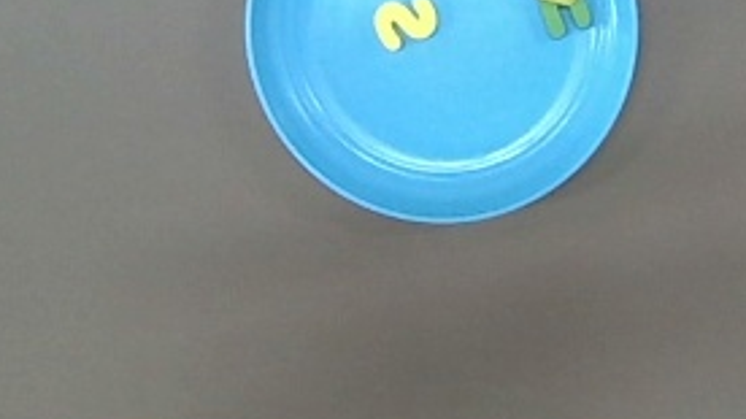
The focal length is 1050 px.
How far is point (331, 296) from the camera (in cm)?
57.1
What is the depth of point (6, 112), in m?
0.553
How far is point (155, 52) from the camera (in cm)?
55.2
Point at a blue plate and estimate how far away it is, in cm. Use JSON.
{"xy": [339, 155], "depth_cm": 54.6}
